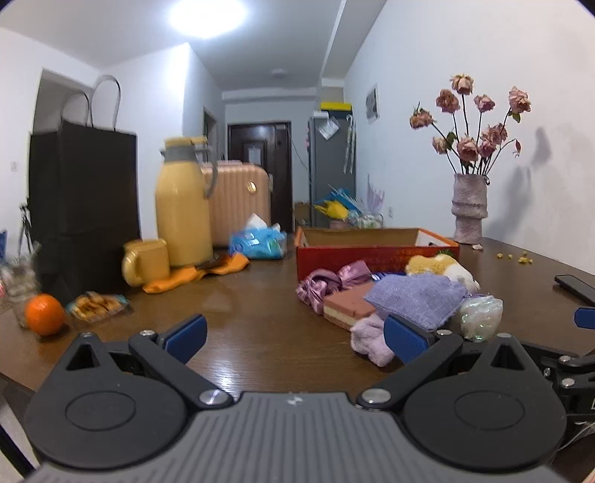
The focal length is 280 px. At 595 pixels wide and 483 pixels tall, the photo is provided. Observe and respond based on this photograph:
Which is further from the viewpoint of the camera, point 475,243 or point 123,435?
point 475,243

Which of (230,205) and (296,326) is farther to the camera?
(230,205)

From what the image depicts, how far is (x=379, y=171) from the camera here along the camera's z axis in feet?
7.769

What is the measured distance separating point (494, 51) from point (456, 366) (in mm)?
1249

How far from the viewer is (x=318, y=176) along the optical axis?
10.707 ft

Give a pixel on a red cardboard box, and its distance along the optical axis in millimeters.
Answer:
(376,256), 486 millimeters

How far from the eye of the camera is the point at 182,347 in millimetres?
108

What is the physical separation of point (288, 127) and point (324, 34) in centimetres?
229.8

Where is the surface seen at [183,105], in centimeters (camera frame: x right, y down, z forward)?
(-124.3, -157.0, 259.4)

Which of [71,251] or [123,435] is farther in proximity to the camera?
[71,251]

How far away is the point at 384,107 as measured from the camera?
2.052 metres

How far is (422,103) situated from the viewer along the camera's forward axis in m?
1.409

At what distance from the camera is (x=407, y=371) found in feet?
0.229

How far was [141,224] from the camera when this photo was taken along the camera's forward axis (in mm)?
2793

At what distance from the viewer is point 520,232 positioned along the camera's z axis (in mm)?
755

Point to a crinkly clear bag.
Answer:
[477,316]

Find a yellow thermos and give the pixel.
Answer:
(182, 211)

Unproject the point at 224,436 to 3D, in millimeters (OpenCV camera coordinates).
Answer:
(-15, 38, 45)

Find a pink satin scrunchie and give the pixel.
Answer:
(325,284)

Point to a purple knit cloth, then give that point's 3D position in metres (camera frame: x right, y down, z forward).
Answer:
(415,299), at (0.119, 0.052, 0.259)

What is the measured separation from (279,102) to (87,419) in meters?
5.261

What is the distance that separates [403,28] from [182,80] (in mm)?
2328

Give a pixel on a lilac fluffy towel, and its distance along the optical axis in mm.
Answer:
(367, 340), 261 mm
